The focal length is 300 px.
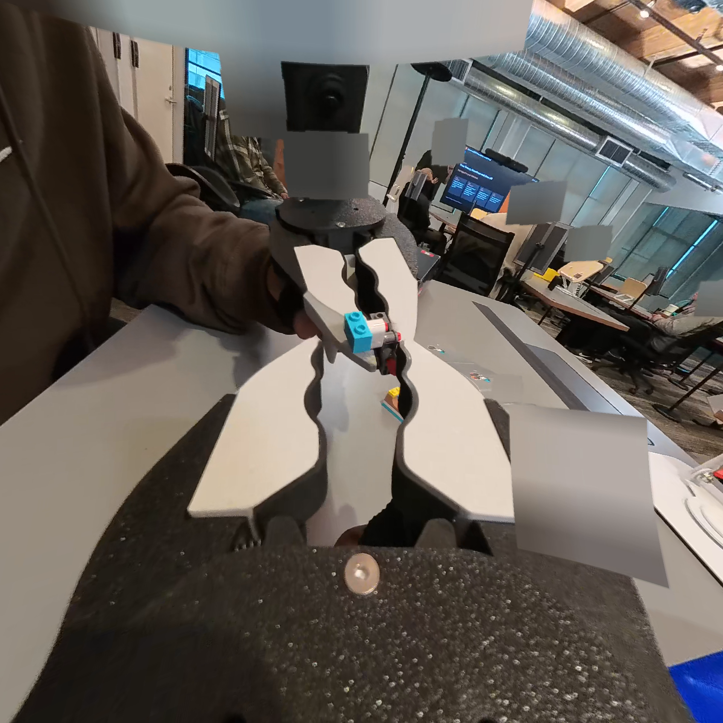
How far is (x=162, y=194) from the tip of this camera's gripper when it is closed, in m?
0.316

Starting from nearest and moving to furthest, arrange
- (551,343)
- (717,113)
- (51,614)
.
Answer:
(51,614)
(551,343)
(717,113)

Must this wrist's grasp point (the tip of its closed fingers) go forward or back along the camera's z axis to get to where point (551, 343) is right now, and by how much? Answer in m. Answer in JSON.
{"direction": "forward", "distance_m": 0.556}

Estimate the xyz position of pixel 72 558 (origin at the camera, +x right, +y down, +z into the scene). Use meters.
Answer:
(-0.135, 0.092, 0.142)

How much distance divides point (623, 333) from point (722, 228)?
13.298 feet

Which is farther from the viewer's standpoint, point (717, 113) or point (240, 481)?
point (717, 113)

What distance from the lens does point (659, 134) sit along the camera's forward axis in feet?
13.925

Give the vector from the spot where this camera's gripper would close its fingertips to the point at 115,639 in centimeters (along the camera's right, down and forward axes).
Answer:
(-3.6, 5.0, -9.9)

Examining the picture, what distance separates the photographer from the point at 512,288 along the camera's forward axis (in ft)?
7.042

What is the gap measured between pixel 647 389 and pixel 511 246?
270.9 centimetres

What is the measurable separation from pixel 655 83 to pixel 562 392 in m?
5.451

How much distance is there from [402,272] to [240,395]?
0.121 m

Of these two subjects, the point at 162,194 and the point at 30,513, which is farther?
the point at 162,194

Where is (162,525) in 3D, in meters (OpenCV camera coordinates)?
(-0.039, 0.032, 0.059)

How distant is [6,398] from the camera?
20.3 cm

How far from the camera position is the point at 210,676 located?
0.129 feet

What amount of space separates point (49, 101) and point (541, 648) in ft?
1.188

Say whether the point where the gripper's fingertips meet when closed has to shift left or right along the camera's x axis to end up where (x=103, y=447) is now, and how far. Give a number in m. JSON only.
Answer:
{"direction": "left", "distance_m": 0.159}

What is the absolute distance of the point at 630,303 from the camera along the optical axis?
154.72 inches

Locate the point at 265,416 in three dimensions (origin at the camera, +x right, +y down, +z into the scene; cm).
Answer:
(-2.7, 1.5, 8.6)

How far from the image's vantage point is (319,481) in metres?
0.074

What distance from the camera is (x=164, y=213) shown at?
0.318 m

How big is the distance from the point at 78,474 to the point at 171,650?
0.187 metres

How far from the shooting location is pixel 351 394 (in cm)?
31.1

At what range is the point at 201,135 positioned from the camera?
1.527 metres

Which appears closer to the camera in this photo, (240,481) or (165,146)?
(240,481)

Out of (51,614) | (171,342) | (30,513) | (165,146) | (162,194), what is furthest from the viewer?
(165,146)
